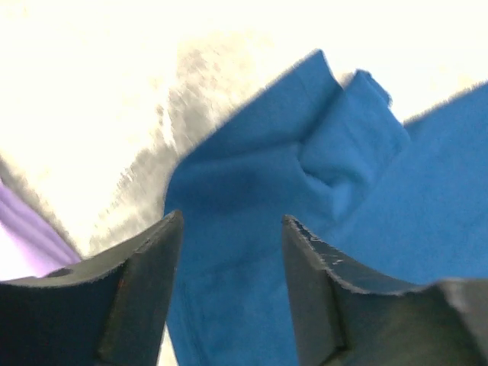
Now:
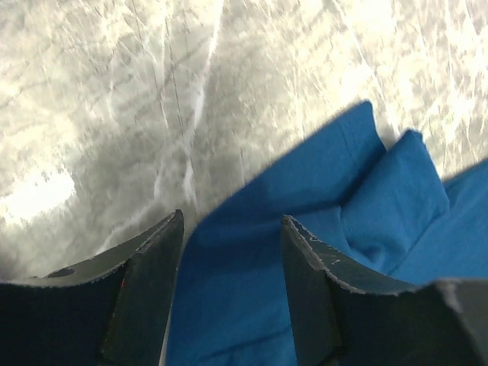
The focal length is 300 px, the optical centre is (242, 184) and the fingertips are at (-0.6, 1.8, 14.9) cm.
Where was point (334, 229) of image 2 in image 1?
[296, 162]
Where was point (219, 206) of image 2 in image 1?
[196, 148]
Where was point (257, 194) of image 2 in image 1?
[228, 137]
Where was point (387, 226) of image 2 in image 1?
[348, 158]
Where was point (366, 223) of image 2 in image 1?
[327, 156]
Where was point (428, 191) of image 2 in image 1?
[383, 125]
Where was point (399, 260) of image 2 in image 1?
[364, 189]
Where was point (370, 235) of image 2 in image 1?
[332, 167]
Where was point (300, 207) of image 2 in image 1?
[267, 146]
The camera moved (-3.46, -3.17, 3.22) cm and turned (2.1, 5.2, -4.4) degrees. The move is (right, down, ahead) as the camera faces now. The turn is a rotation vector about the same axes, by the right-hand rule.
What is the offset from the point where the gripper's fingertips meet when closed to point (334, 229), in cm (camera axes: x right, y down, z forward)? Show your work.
In image 1: (296, 162)
Lens distortion: small
With the camera's turn undone = (296, 162) rotated by (-2.1, -5.2, 4.4) degrees = (269, 176)
Disparity in x = 269 - 334 = -65 px
Pixels from centre = 269 - 242 = 27 px
Depth = (focal length * move right - pixels from centre * move ahead) / disparity = (300 * (-3.46) - 27 * 3.22) / (-65) = (-1038 - 86.94) / (-65) = -1124.94 / (-65) = 17.3 cm
Right of the camera = (x - centre x) * depth / focal length = (334 - 242) * 17.3 / 300 = 5.3 cm
Down from the camera = (y - centre y) * depth / focal length = (229 - 184) * 17.3 / 300 = 2.6 cm
Offset = (right, down, depth) - fingertips = (5.3, 2.6, 17.3) - (-0.6, 1.8, 14.9) = (5.9, 0.8, 2.4) cm
Would closing now pinch that exact spot? no
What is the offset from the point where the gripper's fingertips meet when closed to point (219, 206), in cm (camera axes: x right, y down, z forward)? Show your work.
In image 1: (196, 148)
Lens distortion: small
With the camera's turn undone = (196, 148) rotated by (-2.1, -5.2, 4.4) degrees = (170, 154)
Disparity in y = 154 - 206 = -52 px
Pixels from centre = 154 - 184 = -30 px
Depth = (focal length * move down - pixels from centre * move ahead) / disparity = (300 * (-3.17) - (-30) * 3.22) / (-52) = (-951 - (-96.6)) / (-52) = -854.4 / (-52) = 16.4 cm
Right of the camera = (x - centre x) * depth / focal length = (219 - 242) * 16.4 / 300 = -1.3 cm
Down from the camera = (y - centre y) * depth / focal length = (206 - 184) * 16.4 / 300 = 1.2 cm
Offset = (right, down, depth) - fingertips = (-1.3, 1.2, 16.4) - (-0.6, 1.8, 14.9) = (-0.7, -0.6, 1.5) cm
Would closing now pinch that exact spot? maybe
